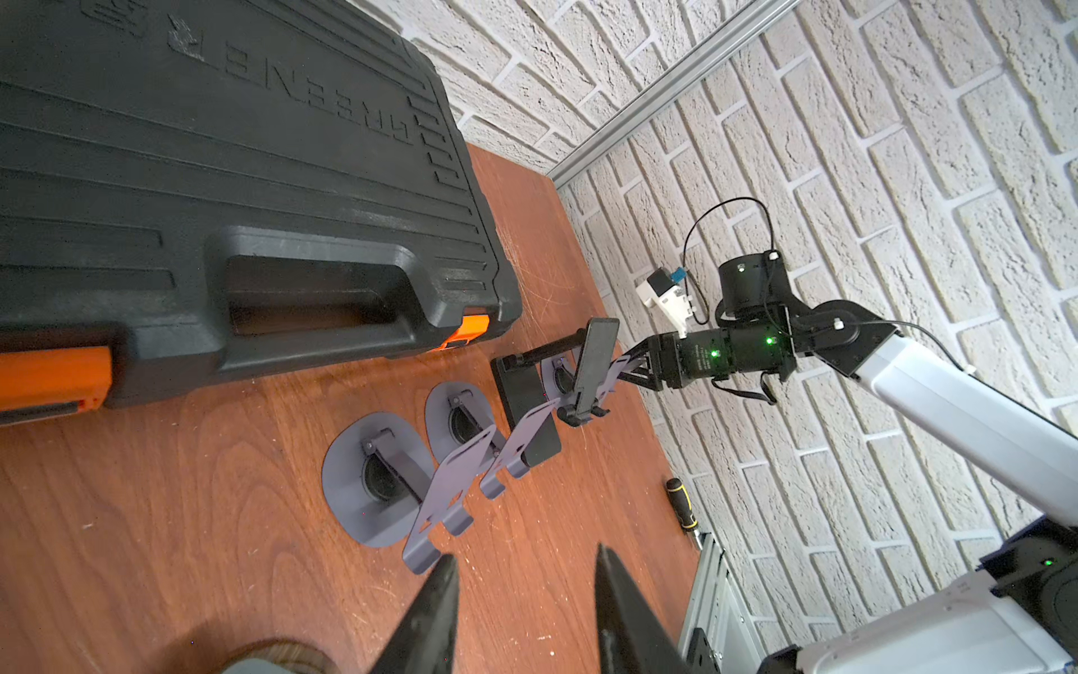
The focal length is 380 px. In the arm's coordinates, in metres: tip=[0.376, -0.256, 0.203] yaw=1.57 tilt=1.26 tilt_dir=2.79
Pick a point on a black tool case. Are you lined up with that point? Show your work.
Black tool case: at (249, 223)
Going straight down, the gripper lands at: (264, 607)
Error right in the picture ≈ -0.088 m
Error up in the picture ≈ 0.143 m
Picture right, in the arm's axes = (cos(yaw), sin(yaw)) = (cos(1.57), sin(1.57)) = (0.001, 1.000)
Picture up, in the arm's axes = (-sin(yaw), cos(yaw)) = (-1.000, 0.001)
Move = error right × picture right + error up × picture up = -0.088 × (0.001, 1.000) + 0.143 × (-1.000, 0.001) = (-0.143, -0.088) m
New position = tip + move = (0.376, -0.256) + (-0.143, -0.088) = (0.233, -0.344) m
Length of the move = √((-0.143)² + (-0.088)²) = 0.168 m
Lined up (within 0.02 m)? 0.168 ≥ 0.02, so no
